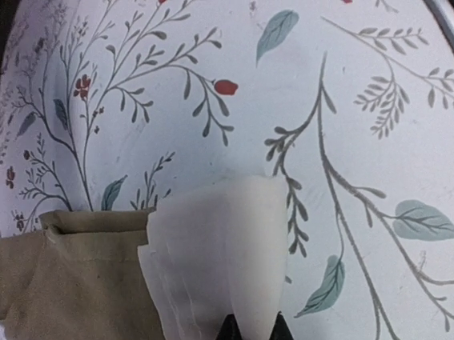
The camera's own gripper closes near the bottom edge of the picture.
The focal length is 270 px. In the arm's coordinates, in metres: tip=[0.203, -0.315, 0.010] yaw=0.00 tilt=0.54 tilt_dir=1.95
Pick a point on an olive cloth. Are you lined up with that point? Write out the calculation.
Olive cloth: pixel (77, 306)
Going straight down, the gripper lands at: (254, 325)
Error right in the picture ≈ -0.093 m
Error up in the picture ≈ -0.008 m, after correcting for the viewing angle (in raw pixels, the point is above the landing spot)
Picture right, in the arm's axes = (cos(yaw), sin(yaw)) = (cos(0.00), sin(0.00)) = (1.000, 0.000)
Picture up, in the arm's axes = (-sin(yaw), cos(yaw)) = (0.000, 1.000)
Move = error right × picture right + error up × picture up = -0.093 × (1.000, 0.000) + (-0.008) × (0.000, 1.000) = (-0.093, -0.008) m
New position = tip + move = (0.203, -0.315) + (-0.093, -0.008) = (0.110, -0.323) m
Length of the move = √((-0.093)² + (-0.008)²) = 0.093 m
Lined up (within 0.02 m)? 0.093 ≥ 0.02, so no
